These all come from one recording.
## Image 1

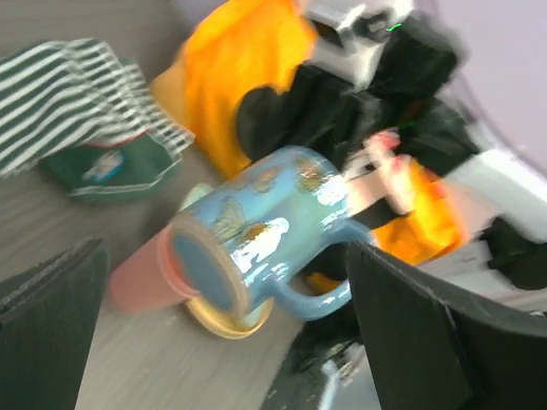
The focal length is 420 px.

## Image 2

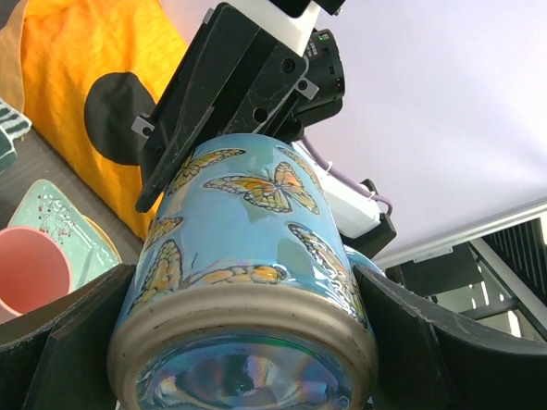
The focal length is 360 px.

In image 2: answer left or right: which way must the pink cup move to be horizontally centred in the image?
right
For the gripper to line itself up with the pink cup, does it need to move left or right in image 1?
left
